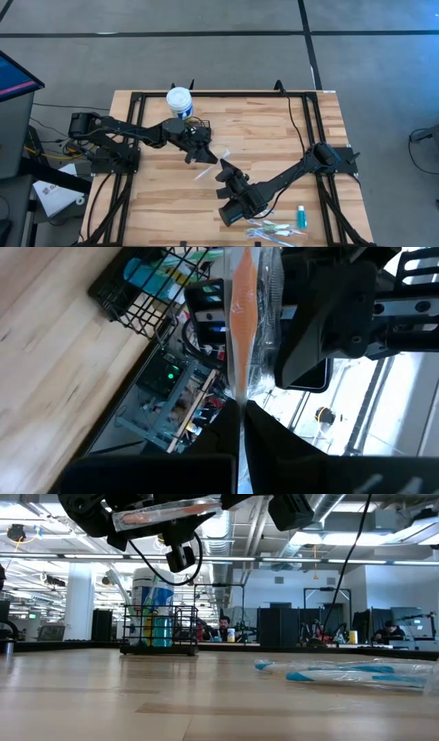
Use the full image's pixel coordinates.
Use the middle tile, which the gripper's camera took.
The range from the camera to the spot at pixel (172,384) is 10 feet.
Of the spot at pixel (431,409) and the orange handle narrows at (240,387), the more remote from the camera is the spot at pixel (431,409).
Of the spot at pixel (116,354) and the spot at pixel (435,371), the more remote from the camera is the spot at pixel (435,371).
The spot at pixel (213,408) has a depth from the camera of 11 feet.
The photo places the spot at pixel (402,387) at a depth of 10 feet.
